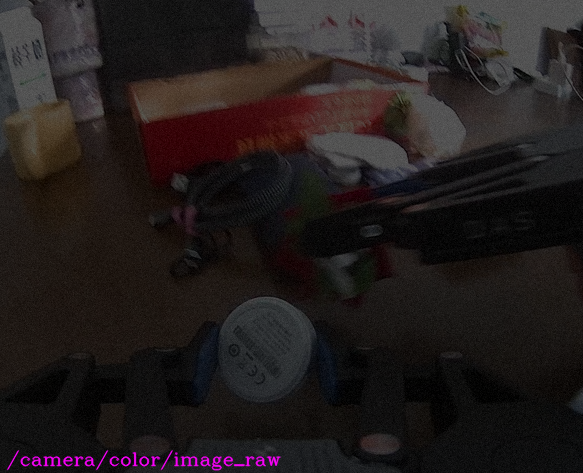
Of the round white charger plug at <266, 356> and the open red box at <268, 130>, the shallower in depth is the round white charger plug.
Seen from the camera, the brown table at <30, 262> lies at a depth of 0.268m.
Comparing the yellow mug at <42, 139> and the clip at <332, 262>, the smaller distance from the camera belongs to the clip.
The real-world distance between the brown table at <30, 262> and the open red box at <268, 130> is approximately 0.247m.
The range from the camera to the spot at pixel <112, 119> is 0.603m.
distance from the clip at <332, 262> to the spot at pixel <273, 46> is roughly 0.623m
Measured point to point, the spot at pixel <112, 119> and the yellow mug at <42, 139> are 0.231m apart.
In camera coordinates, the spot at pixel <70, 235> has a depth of 0.299m.
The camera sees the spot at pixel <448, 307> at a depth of 0.223m.
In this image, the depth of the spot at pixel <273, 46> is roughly 0.674m.
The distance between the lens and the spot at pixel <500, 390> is 0.075m.
